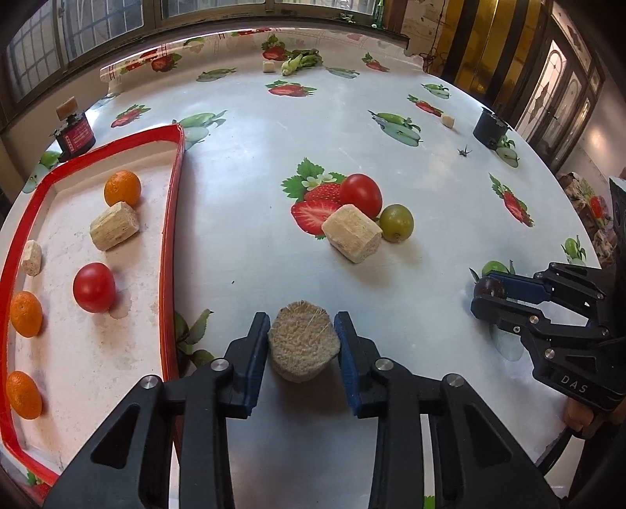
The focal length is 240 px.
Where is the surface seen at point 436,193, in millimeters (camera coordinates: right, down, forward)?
(134, -63, 206)

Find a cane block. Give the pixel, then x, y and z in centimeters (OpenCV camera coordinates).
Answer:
(351, 234), at (3.0, -1.3, 14.1)

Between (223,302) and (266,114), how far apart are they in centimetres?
23.4

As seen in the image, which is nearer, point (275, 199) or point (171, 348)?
point (171, 348)

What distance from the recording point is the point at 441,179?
220 mm

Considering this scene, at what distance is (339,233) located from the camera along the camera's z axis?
0.145 metres

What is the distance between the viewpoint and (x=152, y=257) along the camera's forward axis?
14.4cm

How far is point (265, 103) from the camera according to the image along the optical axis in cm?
27.4

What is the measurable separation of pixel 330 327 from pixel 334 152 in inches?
6.98

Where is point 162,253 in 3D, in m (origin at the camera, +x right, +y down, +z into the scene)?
(-0.074, -0.002, 0.115)

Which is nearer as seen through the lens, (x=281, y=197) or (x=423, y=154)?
(x=281, y=197)

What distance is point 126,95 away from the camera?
33.1cm

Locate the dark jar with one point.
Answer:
[74, 135]

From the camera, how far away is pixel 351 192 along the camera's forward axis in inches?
6.30

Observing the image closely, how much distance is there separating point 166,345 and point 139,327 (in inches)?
1.75

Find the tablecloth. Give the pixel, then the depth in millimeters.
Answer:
(274, 129), 236 millimeters

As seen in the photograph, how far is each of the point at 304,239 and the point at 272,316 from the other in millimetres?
57

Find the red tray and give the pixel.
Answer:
[172,219]

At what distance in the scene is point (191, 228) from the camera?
6.35 inches

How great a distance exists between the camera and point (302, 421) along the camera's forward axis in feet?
0.343

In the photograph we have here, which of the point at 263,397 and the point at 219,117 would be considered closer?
the point at 263,397
